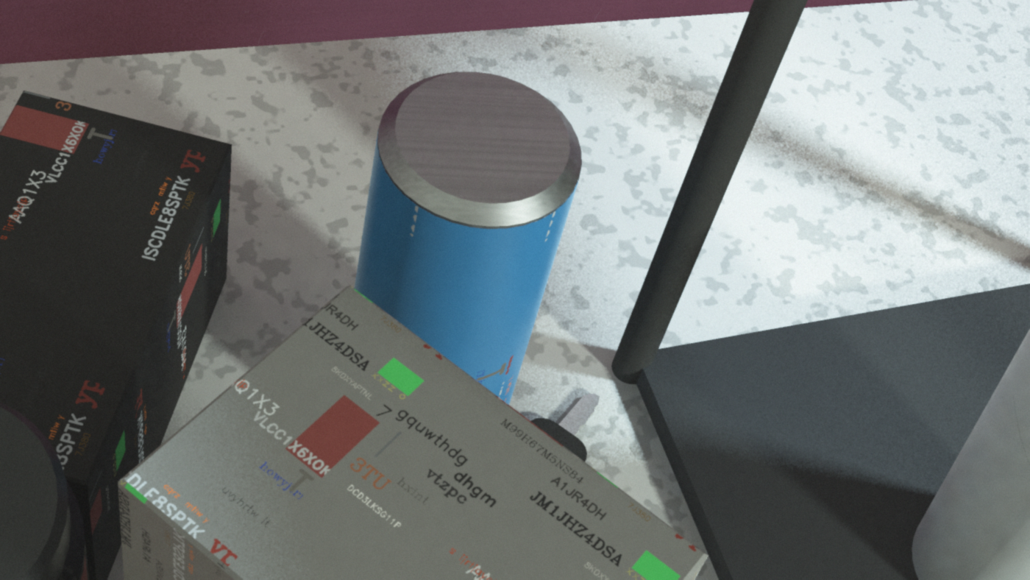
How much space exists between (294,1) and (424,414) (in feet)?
1.47

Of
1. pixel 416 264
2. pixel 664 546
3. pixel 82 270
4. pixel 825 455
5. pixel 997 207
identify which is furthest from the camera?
pixel 997 207

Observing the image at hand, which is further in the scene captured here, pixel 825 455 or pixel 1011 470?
pixel 825 455

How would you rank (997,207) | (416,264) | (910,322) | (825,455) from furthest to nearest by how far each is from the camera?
1. (997,207)
2. (910,322)
3. (825,455)
4. (416,264)

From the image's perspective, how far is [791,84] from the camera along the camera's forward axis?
625mm

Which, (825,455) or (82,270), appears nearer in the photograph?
(82,270)

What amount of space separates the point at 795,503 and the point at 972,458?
0.07 metres

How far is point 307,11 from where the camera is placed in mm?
723

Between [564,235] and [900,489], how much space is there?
14.6 cm

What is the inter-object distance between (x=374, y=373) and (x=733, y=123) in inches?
6.09

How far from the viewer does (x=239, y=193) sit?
54.3cm

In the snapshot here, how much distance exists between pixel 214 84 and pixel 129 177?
0.420ft

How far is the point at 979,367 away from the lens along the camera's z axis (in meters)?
0.54

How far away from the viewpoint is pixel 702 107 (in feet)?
2.00

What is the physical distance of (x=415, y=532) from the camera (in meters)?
0.29

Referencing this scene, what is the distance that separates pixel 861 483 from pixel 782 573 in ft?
0.15

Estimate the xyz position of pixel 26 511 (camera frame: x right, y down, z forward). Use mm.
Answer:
(-100, 45, 318)

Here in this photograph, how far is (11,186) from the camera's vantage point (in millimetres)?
442

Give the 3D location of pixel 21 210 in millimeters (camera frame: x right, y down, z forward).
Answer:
(-139, -22, 438)

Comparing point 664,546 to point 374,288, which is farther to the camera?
point 374,288

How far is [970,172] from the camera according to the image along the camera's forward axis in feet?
2.01

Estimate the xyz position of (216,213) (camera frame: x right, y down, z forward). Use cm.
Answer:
(-9.0, -2.3, 47.1)

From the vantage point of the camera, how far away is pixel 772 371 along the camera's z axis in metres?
0.52
